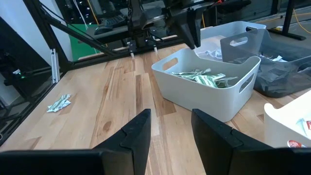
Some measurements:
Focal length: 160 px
To grab the dark bin at (286, 73), do I steer left or right? right
Estimate depth: the dark bin at (286, 73). 30.4 cm
